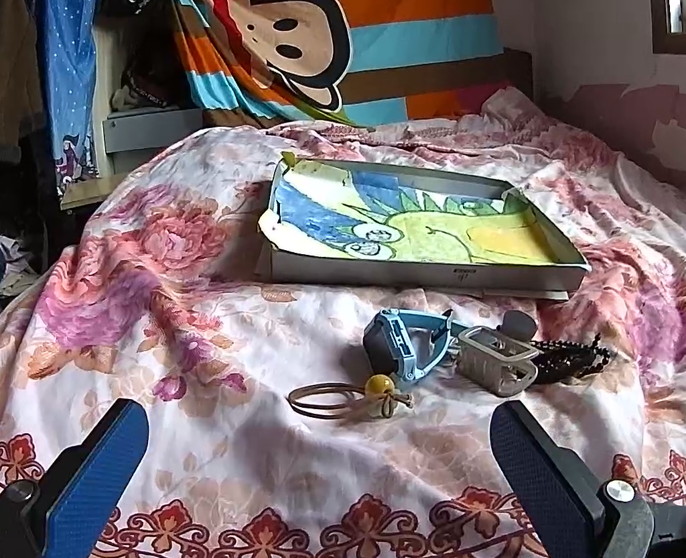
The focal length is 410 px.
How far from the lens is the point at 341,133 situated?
1.37 metres

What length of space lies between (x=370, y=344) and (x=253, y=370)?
8.3cm

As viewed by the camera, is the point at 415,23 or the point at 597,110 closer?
the point at 597,110

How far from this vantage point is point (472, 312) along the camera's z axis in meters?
0.37

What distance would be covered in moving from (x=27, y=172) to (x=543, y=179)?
1.42 m

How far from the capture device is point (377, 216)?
1.654 ft

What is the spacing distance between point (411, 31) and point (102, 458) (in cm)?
190.5

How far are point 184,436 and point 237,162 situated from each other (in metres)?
0.48

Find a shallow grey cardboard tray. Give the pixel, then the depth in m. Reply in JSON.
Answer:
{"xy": [420, 278], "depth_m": 0.381}

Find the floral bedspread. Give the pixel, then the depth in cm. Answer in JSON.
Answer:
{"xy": [206, 463], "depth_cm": 19.9}

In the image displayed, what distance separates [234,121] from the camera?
1272 millimetres

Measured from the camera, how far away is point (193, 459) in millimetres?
200

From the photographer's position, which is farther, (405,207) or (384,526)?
(405,207)

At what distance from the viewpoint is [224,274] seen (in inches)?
15.69

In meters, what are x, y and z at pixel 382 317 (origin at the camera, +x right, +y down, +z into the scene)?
(0.027, 0.026, 0.281)

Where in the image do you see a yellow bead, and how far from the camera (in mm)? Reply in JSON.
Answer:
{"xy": [380, 385], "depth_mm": 243}

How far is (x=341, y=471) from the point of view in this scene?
0.18m

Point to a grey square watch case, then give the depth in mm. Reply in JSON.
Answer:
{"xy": [497, 361], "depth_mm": 261}

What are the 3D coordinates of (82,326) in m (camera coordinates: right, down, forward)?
(-0.217, 0.039, 0.293)

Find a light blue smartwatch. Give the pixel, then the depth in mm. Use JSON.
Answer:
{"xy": [403, 345], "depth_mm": 268}

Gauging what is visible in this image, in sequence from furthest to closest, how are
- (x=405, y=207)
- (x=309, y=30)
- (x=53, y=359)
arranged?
1. (x=309, y=30)
2. (x=405, y=207)
3. (x=53, y=359)

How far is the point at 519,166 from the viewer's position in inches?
43.60
